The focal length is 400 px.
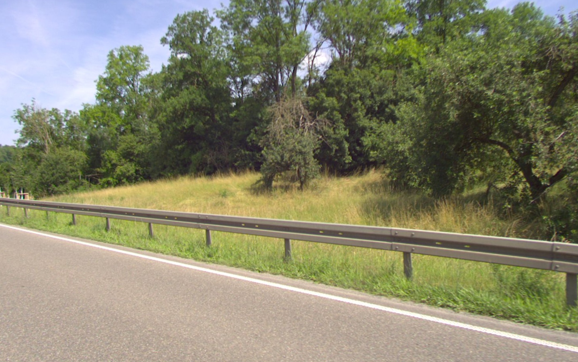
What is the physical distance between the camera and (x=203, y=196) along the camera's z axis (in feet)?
108

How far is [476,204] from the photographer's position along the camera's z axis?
16.8 meters

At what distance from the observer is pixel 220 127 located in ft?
157

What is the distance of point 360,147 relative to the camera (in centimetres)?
3450

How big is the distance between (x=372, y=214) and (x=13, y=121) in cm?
6988

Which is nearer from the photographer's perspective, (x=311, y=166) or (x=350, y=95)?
(x=311, y=166)

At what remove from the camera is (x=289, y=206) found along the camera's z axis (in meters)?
23.3

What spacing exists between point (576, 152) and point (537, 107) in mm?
2094

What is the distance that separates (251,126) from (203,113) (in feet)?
29.3

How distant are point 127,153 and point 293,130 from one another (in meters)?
32.6

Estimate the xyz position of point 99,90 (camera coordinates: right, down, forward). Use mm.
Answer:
(-29560, -13675, 59826)

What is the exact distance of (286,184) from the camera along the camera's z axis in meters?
34.7

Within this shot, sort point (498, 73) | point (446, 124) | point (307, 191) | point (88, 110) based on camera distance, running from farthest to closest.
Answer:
point (88, 110) > point (307, 191) > point (446, 124) > point (498, 73)

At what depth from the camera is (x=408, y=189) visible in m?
23.5

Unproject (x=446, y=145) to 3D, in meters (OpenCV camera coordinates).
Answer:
(6.05, -1.36, 16.07)

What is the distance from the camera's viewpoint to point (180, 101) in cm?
4598

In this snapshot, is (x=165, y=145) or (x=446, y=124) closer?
(x=446, y=124)

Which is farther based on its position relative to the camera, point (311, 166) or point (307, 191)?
point (307, 191)

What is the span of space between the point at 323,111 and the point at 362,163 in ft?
17.1

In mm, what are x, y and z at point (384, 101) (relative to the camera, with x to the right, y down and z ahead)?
(7792, -6365, 33757)

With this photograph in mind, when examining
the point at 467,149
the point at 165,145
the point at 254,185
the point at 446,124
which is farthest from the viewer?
the point at 165,145

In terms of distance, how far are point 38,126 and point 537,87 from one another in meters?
73.8

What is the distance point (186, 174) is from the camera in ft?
163
